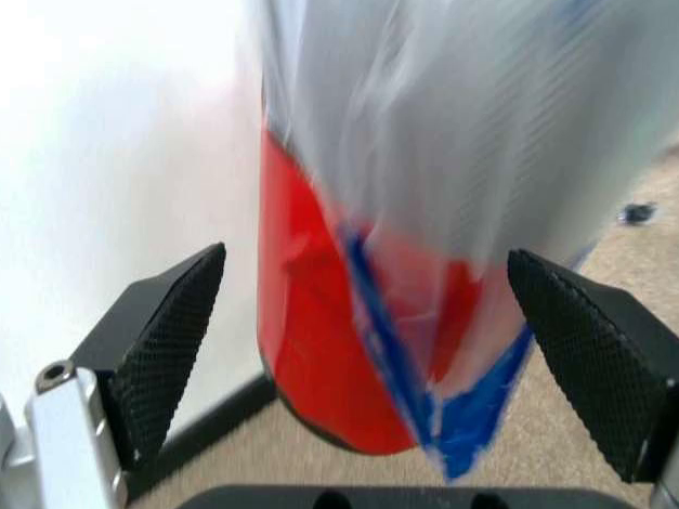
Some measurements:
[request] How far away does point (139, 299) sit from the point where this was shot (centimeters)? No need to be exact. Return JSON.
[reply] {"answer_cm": 9}
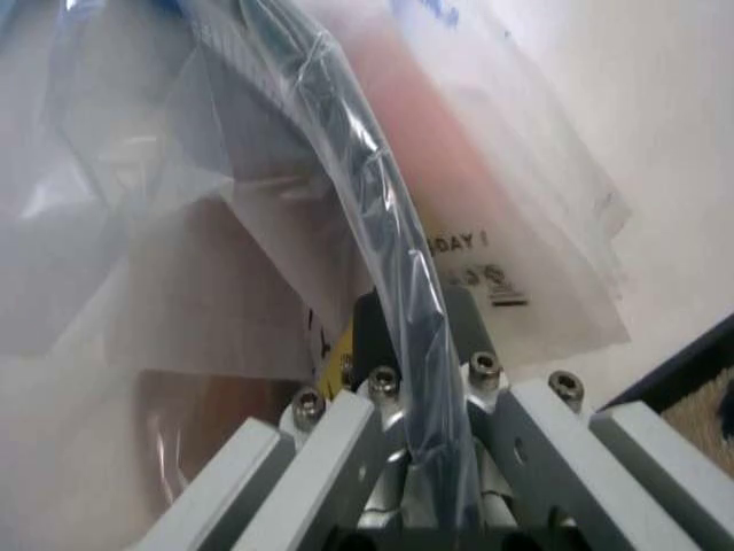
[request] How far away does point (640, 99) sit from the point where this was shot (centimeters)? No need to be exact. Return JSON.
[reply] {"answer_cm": 29}
